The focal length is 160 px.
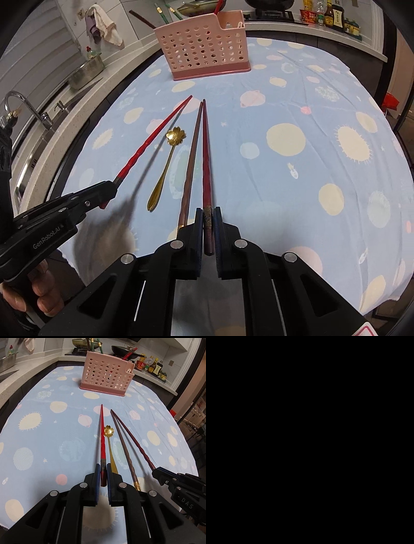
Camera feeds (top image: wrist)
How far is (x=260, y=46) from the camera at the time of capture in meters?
0.37

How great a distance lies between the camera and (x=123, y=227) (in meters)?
0.17

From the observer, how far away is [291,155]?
6.47 inches

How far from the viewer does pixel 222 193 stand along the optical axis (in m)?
0.16

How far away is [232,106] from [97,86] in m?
0.49

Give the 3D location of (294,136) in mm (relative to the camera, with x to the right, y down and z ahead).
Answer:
(108, -47, 177)

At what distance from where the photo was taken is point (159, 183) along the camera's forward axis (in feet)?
0.61

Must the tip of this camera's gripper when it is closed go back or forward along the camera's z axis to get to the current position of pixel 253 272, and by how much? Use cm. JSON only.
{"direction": "back", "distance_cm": 7.3}

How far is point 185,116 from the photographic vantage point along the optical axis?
240mm

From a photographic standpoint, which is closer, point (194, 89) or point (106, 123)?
point (194, 89)

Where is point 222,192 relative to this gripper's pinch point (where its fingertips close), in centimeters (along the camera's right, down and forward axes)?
(1.3, -1.8, 3.3)

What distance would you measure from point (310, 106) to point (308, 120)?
35 millimetres

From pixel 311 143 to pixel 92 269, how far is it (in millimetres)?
324

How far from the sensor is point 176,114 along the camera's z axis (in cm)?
25.0

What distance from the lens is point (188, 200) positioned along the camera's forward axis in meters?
0.17

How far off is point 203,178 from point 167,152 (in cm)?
7.1

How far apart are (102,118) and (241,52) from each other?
37.4 cm

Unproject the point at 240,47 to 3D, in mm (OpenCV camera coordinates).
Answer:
(66, -254, 246)

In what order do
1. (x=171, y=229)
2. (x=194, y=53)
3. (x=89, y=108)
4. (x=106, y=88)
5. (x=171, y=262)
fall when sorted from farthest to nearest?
(x=106, y=88), (x=89, y=108), (x=194, y=53), (x=171, y=229), (x=171, y=262)

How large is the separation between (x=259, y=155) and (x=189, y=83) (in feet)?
0.77

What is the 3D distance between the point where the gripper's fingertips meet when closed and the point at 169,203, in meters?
0.06

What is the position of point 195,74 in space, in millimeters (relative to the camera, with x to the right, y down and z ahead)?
(-27, -223, 310)

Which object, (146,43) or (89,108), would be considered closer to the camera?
(89,108)

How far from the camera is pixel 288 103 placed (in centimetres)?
20.8

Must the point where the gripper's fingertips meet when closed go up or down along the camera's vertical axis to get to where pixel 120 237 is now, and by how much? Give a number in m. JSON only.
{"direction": "down", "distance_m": 0.039}

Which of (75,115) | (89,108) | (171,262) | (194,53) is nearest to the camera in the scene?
(171,262)

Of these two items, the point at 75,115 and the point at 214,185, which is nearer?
the point at 214,185
